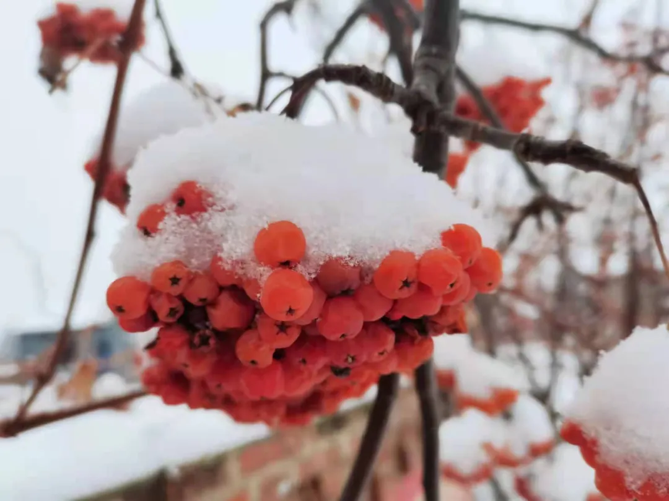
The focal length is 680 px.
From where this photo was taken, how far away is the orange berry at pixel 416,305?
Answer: Roughly 12.9 centimetres
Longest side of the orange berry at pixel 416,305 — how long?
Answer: Roughly 1.1 centimetres
